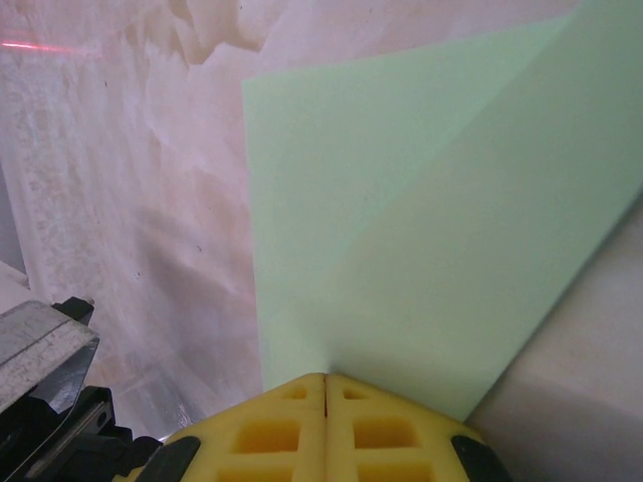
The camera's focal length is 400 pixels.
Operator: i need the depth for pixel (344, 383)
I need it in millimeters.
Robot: 84
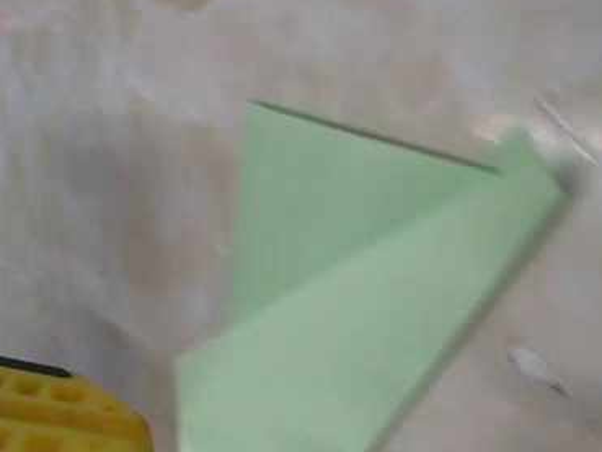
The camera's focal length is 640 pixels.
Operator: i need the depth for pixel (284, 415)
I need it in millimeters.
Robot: 166
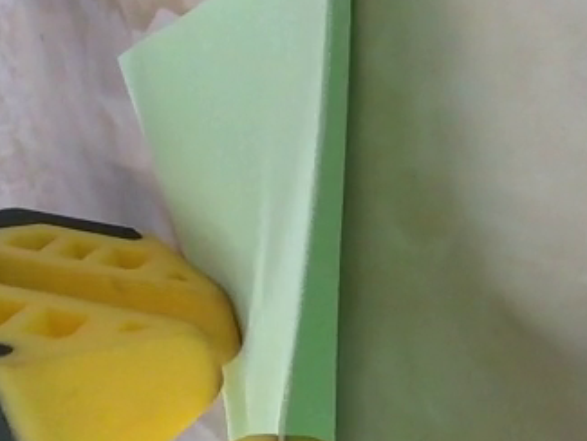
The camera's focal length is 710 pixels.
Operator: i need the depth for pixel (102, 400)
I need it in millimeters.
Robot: 121
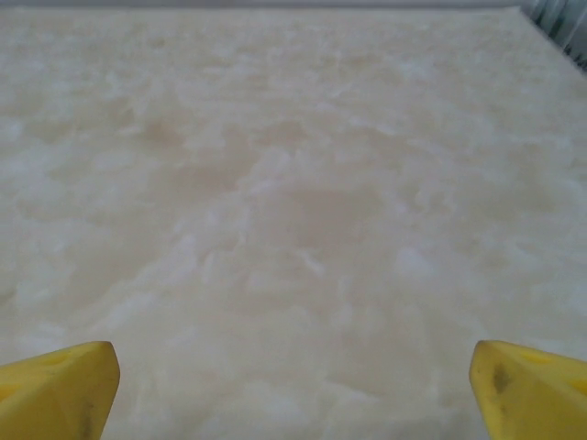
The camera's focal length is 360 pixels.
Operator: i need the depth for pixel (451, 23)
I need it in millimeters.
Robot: 374
